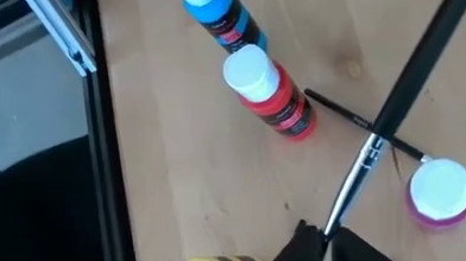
**After mirroring the image left-to-right, which would appear higher, the blue bottle @ (213, 4) or the red bottle @ (258, 78)?
Options: the red bottle | the blue bottle**
the blue bottle

**If a gradient fades the image to black at its top edge, which of the red bottle @ (258, 78) or the blue bottle @ (213, 4) would be dimmed more?
Options: the blue bottle | the red bottle**
the blue bottle

